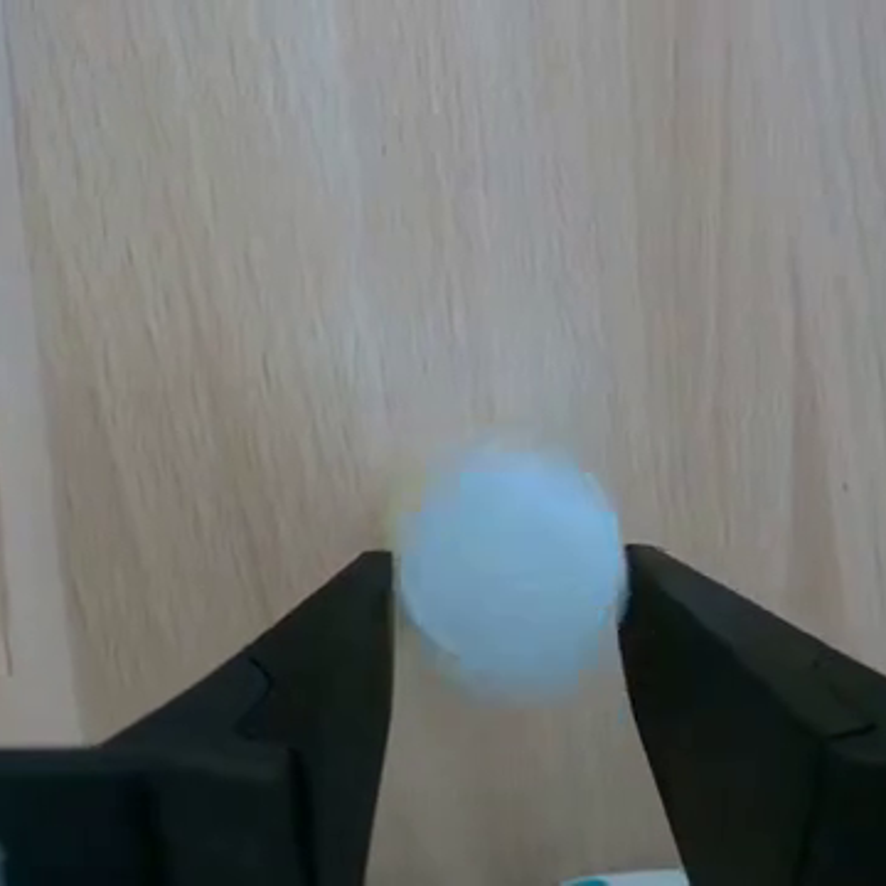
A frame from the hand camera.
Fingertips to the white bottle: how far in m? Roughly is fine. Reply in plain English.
I'd put it at 0.02 m.
